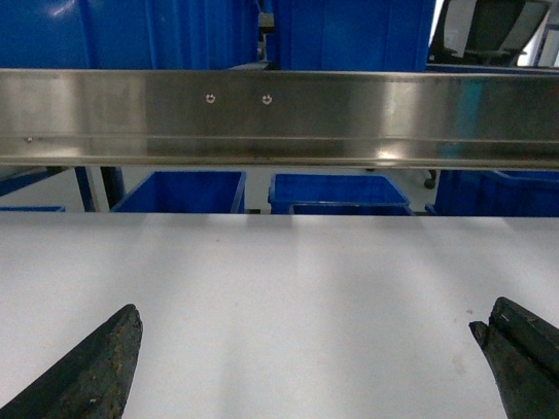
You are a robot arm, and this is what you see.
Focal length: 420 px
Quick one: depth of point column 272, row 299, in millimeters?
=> Somewhere near 394 mm.
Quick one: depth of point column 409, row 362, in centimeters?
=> 32.9 cm, roughly.
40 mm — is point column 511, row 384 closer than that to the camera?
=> No.
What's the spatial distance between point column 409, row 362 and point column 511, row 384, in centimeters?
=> 25.8 cm
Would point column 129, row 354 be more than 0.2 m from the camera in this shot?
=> No.
